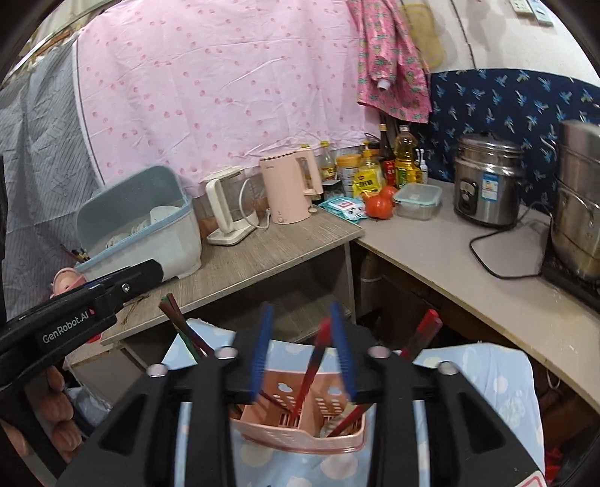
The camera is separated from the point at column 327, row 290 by 974 millimeters.
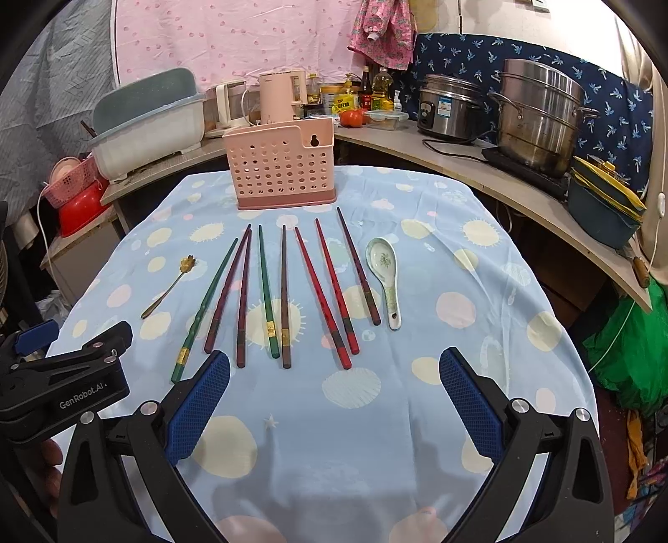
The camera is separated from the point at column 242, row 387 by 202 millimeters.
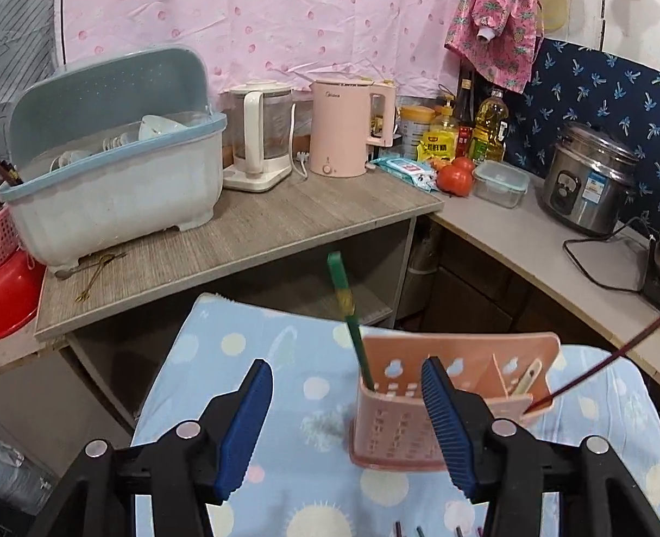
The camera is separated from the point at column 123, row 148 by 388 millimeters.
